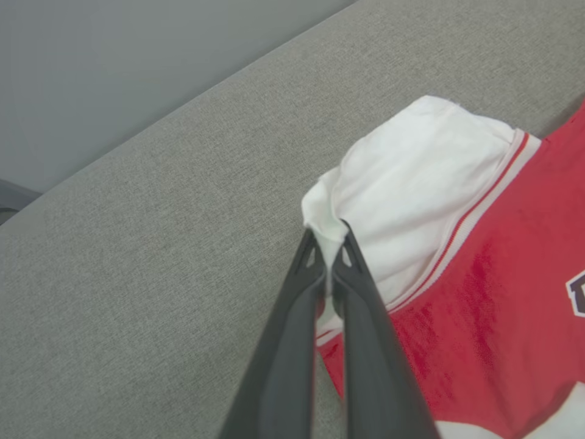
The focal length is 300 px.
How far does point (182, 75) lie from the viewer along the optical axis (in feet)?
1.481

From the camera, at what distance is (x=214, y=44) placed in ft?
1.410

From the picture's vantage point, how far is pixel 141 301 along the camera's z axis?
209mm

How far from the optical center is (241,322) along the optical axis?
193 millimetres

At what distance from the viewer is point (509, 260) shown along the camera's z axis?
0.171 meters

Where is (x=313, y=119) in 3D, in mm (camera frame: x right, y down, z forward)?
(17, -77, 226)

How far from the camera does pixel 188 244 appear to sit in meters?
0.214

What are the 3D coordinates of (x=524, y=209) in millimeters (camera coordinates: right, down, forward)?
(149, -6, 177)

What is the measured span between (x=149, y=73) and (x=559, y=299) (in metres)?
0.517

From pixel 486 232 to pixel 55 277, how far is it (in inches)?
11.98

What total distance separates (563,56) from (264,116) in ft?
0.789

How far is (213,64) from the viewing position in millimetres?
457

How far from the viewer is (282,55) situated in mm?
267

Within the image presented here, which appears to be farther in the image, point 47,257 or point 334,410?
point 47,257

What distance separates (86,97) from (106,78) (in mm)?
42

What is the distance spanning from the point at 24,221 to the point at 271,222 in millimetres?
225

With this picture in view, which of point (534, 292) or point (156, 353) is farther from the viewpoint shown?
point (156, 353)

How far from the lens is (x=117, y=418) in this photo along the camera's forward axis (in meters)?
0.192

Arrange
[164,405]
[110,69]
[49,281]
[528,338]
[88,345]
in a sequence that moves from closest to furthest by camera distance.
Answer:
[528,338] → [164,405] → [88,345] → [49,281] → [110,69]

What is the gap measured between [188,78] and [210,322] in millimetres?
402

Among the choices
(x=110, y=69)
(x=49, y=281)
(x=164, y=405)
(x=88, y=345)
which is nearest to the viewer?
(x=164, y=405)

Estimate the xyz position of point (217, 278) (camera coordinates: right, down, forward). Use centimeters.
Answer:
(-4.9, 3.9, 20.3)
